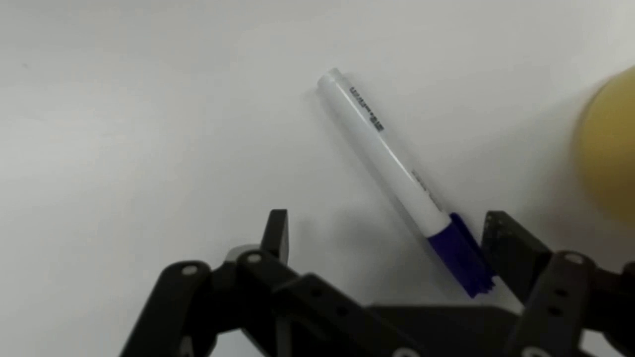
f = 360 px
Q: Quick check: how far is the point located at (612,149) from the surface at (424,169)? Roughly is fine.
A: 8 centimetres.
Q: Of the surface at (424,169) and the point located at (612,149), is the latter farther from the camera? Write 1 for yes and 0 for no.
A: 0
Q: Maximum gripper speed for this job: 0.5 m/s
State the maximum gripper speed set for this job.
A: 0.5 m/s
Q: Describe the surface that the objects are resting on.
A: The objects rest on a plain, smooth white surface.
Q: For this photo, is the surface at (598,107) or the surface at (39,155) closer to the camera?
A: The surface at (598,107).
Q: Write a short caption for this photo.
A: Marker near a robot gripper
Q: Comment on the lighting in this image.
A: Soft, slightly dim, with faint shadows
